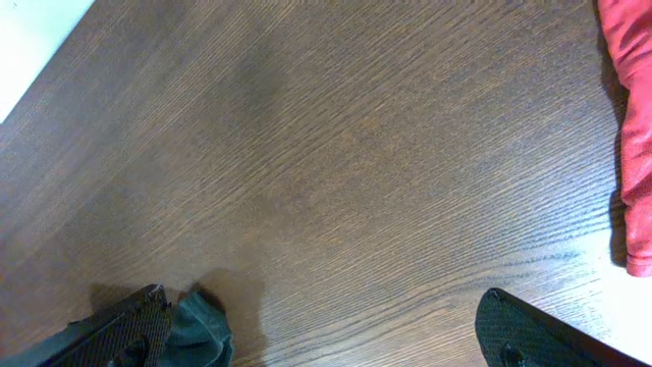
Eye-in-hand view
Along the tool axis, the cloth at [628, 57] sits beyond the tool tip by 143 mm.
In the gripper frame, the vertical correction needed to align with the cloth at [628, 57] is 57 mm up.
With respect to the fingers, the cloth at [628, 57] is located on the right.
